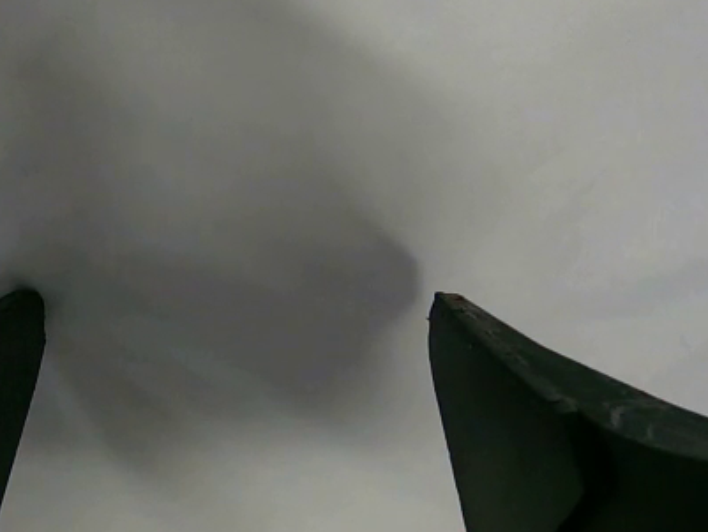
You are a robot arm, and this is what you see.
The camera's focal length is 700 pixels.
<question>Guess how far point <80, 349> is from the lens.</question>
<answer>15.4 cm</answer>
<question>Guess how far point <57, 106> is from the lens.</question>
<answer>12.5 cm</answer>
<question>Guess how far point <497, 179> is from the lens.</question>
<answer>15.8 cm</answer>
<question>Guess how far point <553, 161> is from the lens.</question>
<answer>15.9 cm</answer>
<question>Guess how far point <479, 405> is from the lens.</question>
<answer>11.9 cm</answer>
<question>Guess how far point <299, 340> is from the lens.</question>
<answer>16.7 cm</answer>
